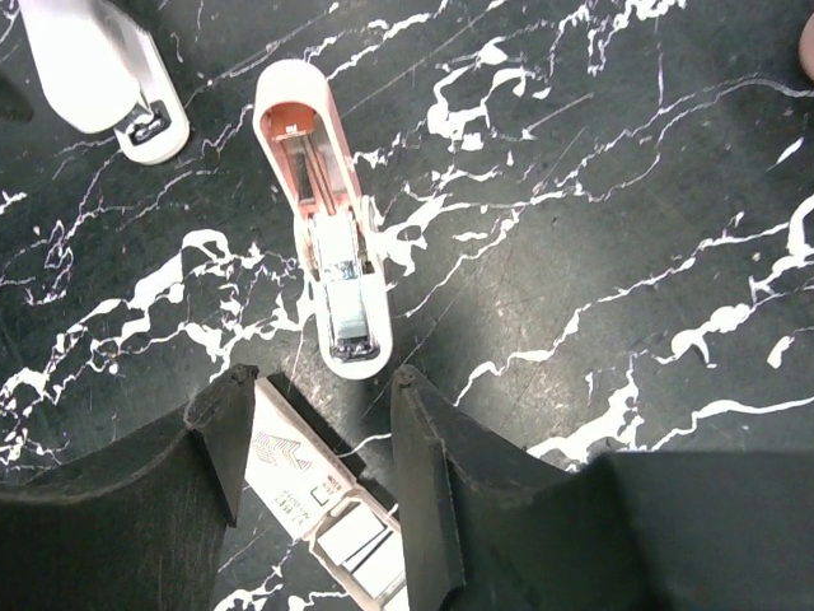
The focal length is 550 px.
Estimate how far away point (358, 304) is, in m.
0.200
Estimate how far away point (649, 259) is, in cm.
19.6
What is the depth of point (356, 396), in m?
0.216
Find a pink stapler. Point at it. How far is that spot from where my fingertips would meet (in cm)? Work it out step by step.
Where the fingertips would meet: pixel (319, 376), depth: about 14.9 cm
Pink stapler: pixel (296, 117), depth: about 15.3 cm
Ahead = object depth - fingertip depth = 15.3 - 14.9 = 0.4 cm
Right of the fingertips: about -0.6 cm
Down from the fingertips: about -7.1 cm
Distance = sqrt(ahead^2 + right^2 + down^2) = sqrt(0.4^2 + (-0.6)^2 + (-7.1)^2) = 7.1 cm
